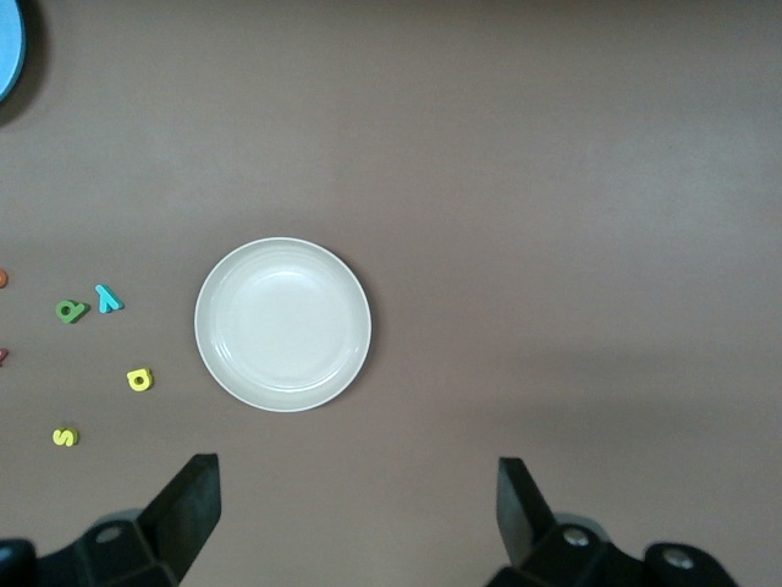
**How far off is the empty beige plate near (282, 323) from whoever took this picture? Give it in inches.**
Approximately 21.6 in.

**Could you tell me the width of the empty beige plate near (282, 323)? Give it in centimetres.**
Maybe 20.0 cm.

